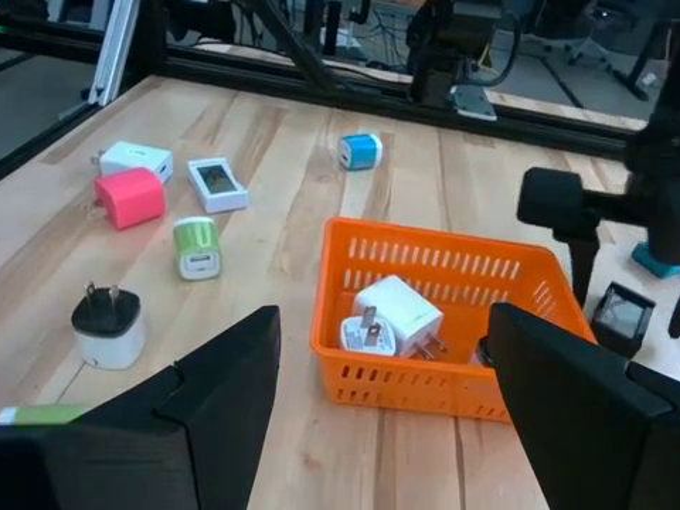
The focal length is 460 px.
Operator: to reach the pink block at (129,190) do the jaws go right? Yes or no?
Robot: no
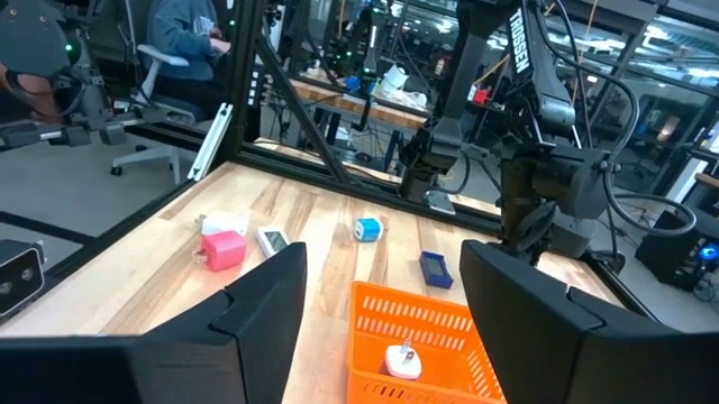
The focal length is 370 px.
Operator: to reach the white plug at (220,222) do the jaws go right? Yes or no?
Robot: no
